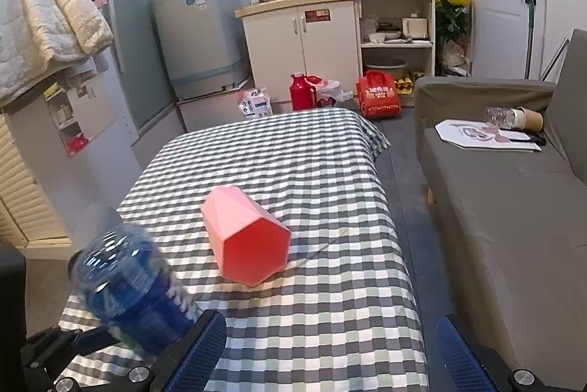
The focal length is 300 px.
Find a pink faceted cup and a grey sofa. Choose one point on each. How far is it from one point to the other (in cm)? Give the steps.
Pink faceted cup: pixel (247, 240), depth ≈ 22.9 cm
Grey sofa: pixel (572, 218), depth ≈ 54.5 cm
Offset across the image ≈ 65.4 cm
Depth offset = 54.5 - 22.9 = 31.6 cm
Straight-line distance = √(offset across the image² + depth offset²) = √(65.4² + 31.6²) = 72.6 cm
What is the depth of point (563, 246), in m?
0.493
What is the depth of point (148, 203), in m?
0.382
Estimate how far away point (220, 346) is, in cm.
10.3
